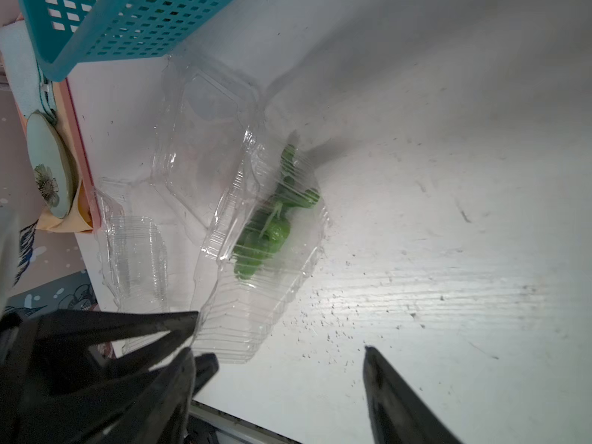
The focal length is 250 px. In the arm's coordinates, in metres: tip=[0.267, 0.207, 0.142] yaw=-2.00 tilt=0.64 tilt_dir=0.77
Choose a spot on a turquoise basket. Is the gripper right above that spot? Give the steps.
Turquoise basket: pixel (82, 27)
Where the gripper would land: (375, 250)
Gap right in the image: about -0.194 m
Gap up in the image: about 0.152 m
Image right, in the arm's axes = (cos(yaw), sin(yaw)) = (cos(-2.00), sin(-2.00)) = (-0.416, -0.909)
Image up, in the arm's axes = (-sin(yaw), cos(yaw)) = (0.909, -0.416)
Move = gap right * image right + gap up * image up = -0.194 * (-0.416, -0.909) + 0.152 * (0.909, -0.416) = (0.219, 0.113) m
Target = tip + move = (0.267, 0.207) + (0.219, 0.113) = (0.486, 0.320) m
Length of the move = sqrt(0.219^2 + 0.113^2) = 0.246 m
Lined up (within 0.02 m)? 0.246 >= 0.02, so no
